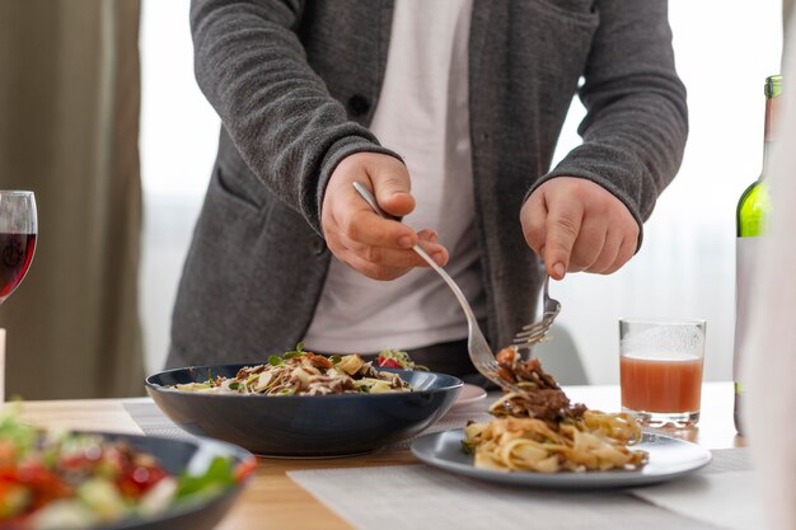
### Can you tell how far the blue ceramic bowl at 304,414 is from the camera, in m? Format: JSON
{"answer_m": 1.135}

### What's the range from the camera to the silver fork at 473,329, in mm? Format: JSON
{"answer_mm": 1300}

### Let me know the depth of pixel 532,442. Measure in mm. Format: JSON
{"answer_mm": 1089}

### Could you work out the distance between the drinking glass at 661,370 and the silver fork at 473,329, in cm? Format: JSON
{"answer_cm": 18.8}

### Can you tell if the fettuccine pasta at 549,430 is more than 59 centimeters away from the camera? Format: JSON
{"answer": true}

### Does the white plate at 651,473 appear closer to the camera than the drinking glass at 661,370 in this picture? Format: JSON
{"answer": true}

